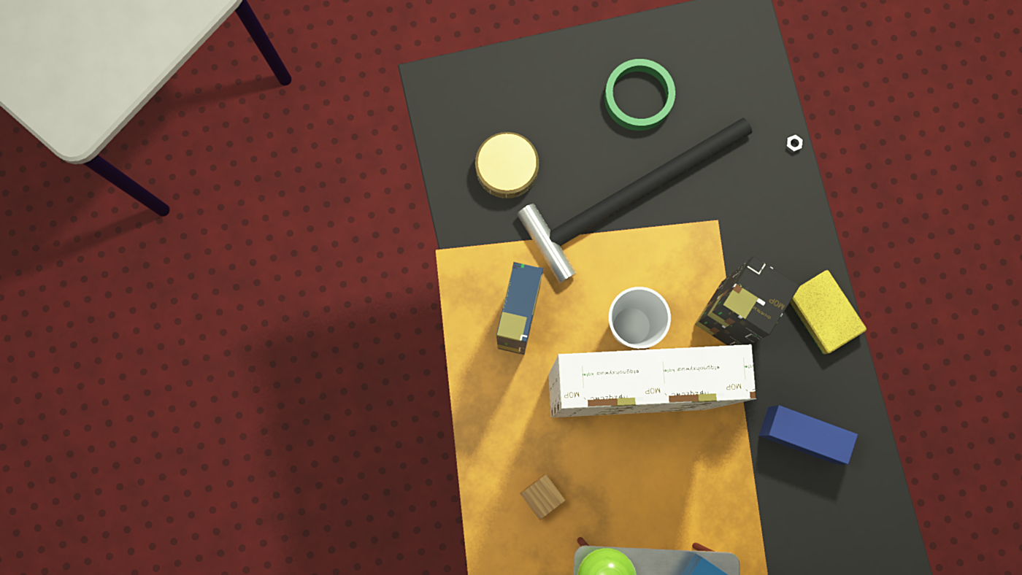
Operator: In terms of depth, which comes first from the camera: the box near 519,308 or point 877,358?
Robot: the box near 519,308
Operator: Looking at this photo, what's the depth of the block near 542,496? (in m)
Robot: 1.37 m
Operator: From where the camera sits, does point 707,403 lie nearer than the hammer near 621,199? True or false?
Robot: true
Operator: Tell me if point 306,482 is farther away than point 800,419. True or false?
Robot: true
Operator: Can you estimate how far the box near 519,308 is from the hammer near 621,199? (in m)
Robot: 0.26 m
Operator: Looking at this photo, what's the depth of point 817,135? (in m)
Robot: 2.31 m
